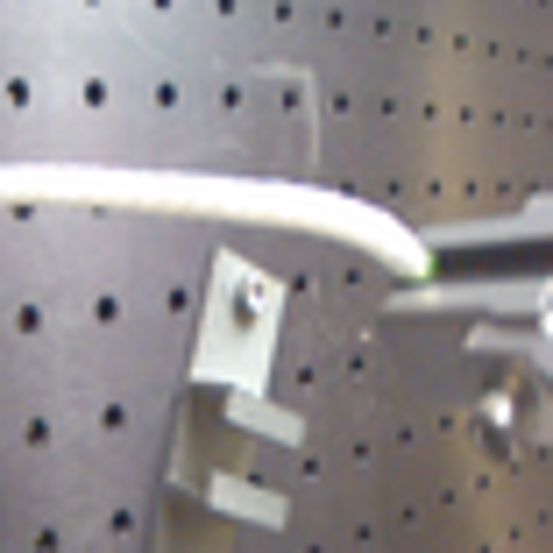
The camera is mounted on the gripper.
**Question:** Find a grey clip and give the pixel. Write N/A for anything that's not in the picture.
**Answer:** (223, 436)

